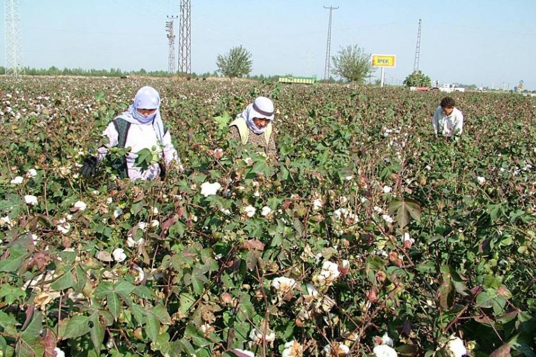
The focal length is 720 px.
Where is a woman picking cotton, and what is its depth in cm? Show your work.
Position in the image: (136, 138)
Opposite edges: (117, 170), (159, 96)
Apparent span = √((159 - 117)² + (170 - 96)²) = 85 px
True span ≈ 55.8 cm
Distance from the camera = focal length · true span / apparent span = 720 · 55.8 / 85 = 472.7 cm
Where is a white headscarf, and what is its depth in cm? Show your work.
Position in the image: (145, 103)
Opposite edges: (138, 90), (161, 142)
Apparent span = √((161 - 138)² + (142 - 90)²) = 57 px
True span ≈ 37.4 cm
Distance from the camera = focal length · true span / apparent span = 720 · 37.4 / 57 = 472.4 cm
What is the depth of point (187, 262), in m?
2.902
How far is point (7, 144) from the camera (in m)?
4.408
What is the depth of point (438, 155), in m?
5.062
